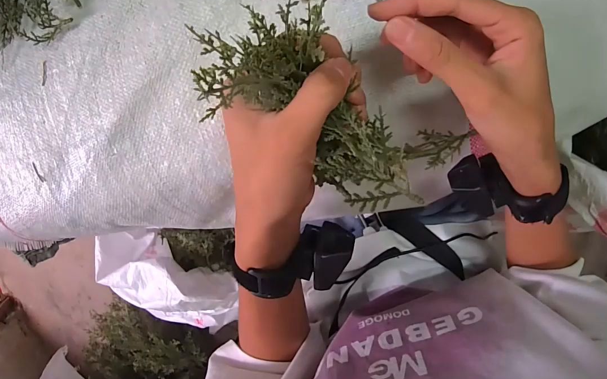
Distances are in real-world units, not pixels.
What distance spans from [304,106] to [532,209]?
0.612ft

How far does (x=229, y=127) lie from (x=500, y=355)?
0.831 ft

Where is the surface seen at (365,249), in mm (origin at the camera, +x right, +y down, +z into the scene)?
(67, 66, 375)

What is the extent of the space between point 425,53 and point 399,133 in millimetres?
108

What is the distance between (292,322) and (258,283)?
0.305 feet

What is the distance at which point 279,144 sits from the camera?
0.185m

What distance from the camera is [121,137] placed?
259mm

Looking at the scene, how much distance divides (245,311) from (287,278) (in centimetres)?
6.9

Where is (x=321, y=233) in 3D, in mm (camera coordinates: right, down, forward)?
(14, 34, 266)

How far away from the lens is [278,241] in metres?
0.246

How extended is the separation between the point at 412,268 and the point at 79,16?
43.1 cm

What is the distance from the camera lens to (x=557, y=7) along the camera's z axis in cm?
23.3

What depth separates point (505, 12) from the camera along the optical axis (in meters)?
0.148

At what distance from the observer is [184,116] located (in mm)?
258

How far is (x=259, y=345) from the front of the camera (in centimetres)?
32.0

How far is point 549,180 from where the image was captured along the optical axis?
19.1 centimetres

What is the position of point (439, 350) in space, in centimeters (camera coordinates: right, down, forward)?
(10.5, 13.3, 24.3)

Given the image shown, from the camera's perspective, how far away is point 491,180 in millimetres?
243
